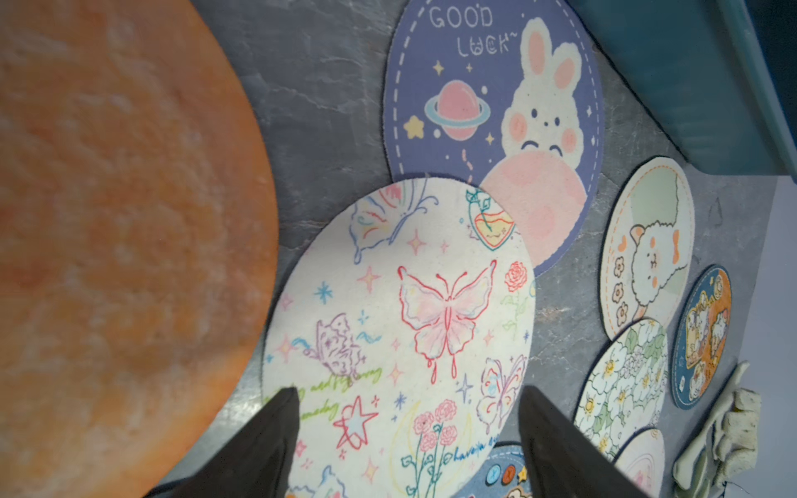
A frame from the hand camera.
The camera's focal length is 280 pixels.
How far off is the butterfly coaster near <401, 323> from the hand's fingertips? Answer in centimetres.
Approximately 6 centimetres

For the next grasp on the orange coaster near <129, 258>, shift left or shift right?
Left

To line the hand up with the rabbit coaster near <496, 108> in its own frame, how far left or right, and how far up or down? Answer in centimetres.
6 centimetres right / 8 centimetres up

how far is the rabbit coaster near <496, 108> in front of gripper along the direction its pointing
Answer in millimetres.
Approximately 114 millimetres

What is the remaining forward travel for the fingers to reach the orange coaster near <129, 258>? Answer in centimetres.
Approximately 2 centimetres

